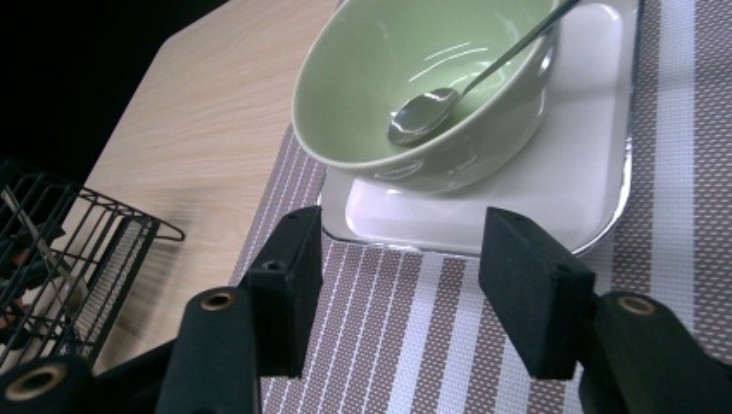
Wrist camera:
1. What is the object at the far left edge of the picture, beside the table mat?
A black wire basket
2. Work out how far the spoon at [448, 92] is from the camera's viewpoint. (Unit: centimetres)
19.8 cm
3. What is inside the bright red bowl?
The bowl is light green, not red, and it has a metal spoon in it.
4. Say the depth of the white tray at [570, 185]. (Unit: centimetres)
15.7 cm
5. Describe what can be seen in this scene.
A bowl with a metal spoon in it sits tilted on a white tray, which rests on a striped mat on a light wood surface. A wire basket holding some dark items is at the left. Two black gripper fingers reach in from the bottom of the picture.
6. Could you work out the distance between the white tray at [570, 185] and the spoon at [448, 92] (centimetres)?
7.8 cm
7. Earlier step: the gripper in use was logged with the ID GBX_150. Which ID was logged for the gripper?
GBX_150
